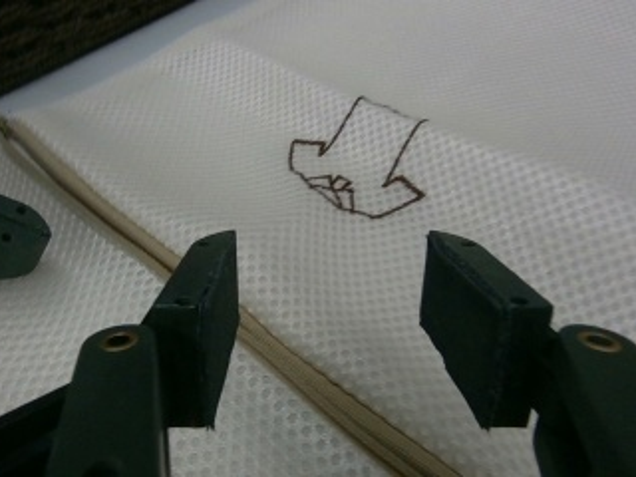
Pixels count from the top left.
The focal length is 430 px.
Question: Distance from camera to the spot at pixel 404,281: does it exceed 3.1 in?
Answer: Yes.

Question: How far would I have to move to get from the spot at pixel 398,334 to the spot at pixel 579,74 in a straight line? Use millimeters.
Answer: Around 178 mm.

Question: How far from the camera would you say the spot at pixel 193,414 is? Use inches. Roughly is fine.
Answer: Around 3 in.

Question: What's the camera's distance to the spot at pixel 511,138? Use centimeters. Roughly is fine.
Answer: Around 20 cm.

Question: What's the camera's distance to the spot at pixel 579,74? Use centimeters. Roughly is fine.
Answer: Around 22 cm.

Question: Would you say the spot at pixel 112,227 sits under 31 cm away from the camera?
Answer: Yes.

